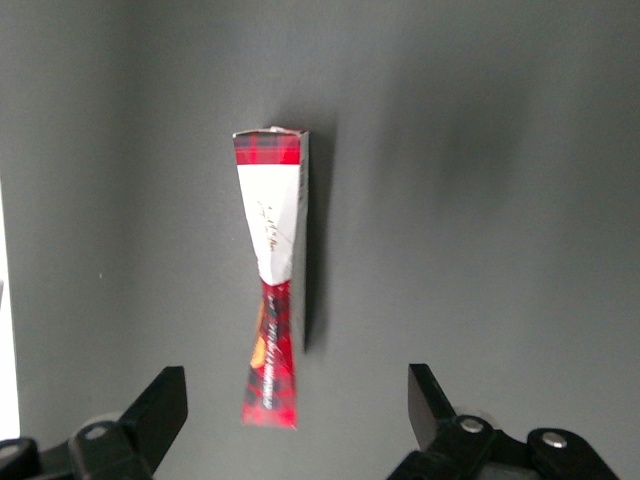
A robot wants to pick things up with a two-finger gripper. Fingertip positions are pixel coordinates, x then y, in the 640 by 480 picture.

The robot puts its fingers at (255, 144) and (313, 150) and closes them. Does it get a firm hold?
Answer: No

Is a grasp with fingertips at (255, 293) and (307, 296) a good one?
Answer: Yes

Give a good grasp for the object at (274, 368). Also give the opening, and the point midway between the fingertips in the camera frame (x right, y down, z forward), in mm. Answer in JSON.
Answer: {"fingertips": [[253, 278], [310, 280]], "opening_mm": 41, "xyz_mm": [-30, 24, 281]}

